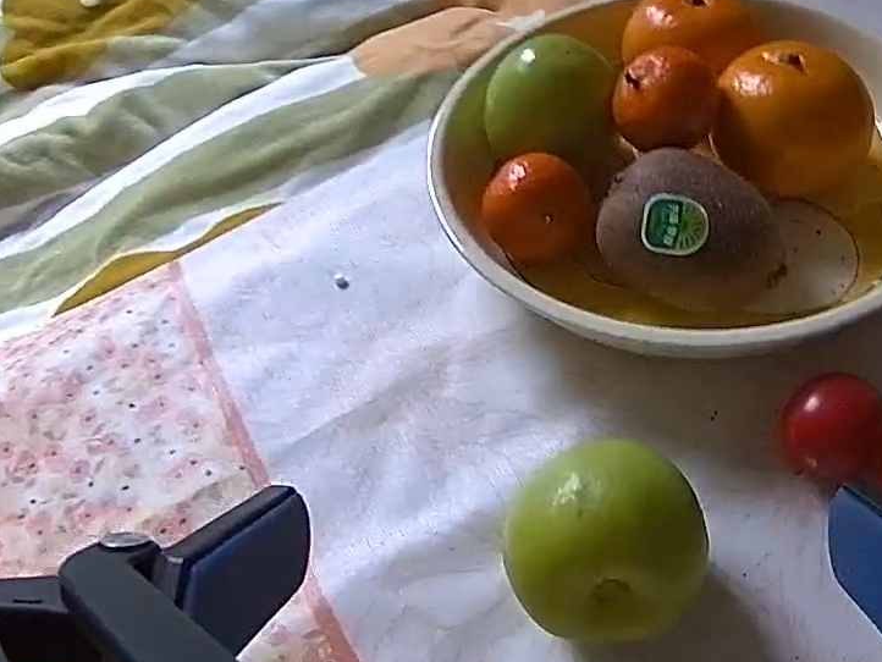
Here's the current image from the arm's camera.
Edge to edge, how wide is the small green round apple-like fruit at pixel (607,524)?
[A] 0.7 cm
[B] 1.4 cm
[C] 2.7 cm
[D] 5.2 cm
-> D
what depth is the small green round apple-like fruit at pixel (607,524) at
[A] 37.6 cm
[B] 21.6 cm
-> B
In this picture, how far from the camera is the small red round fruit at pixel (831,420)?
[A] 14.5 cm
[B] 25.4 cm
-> B
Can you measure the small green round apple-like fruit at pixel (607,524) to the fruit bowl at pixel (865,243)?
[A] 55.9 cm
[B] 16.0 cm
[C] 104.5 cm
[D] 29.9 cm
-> B
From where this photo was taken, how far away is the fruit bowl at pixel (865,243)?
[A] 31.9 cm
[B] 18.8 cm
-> A
